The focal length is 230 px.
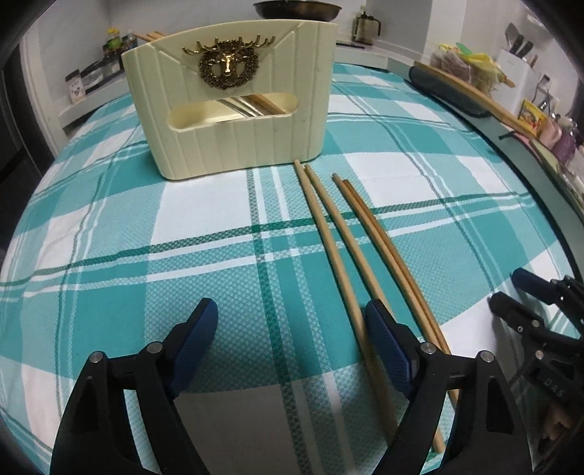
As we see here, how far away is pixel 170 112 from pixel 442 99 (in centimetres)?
53.8

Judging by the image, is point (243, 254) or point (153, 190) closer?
point (243, 254)

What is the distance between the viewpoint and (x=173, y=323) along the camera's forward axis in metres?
0.111

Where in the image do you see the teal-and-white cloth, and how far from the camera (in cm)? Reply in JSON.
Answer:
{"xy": [219, 234], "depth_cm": 14.7}

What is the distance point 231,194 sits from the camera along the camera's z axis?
16.9 cm

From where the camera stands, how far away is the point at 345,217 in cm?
15.8

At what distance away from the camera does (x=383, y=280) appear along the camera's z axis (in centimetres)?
13.0

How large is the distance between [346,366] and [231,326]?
6.4 cm

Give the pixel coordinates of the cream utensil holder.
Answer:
[234, 110]

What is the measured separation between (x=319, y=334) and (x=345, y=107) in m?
0.302

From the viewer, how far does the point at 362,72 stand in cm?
44.3

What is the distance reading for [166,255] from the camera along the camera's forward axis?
13.7cm

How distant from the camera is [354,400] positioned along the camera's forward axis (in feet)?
0.295

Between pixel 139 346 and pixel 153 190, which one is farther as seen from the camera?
pixel 153 190

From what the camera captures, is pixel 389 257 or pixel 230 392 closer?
pixel 230 392

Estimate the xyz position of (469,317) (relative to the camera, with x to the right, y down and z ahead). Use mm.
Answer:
(125, 52, 113)

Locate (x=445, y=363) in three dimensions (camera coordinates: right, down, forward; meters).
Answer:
(0.057, 0.044, 0.059)

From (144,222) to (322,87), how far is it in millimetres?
172

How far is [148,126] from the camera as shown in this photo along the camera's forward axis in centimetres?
13.3
